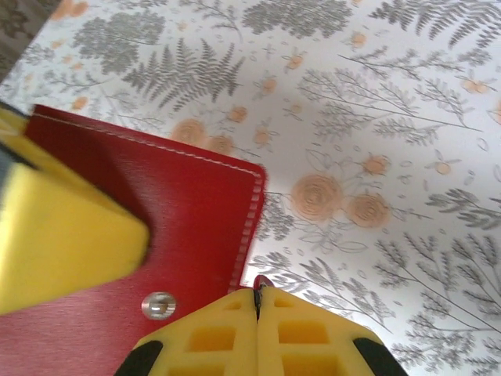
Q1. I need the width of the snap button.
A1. 1.0 centimetres

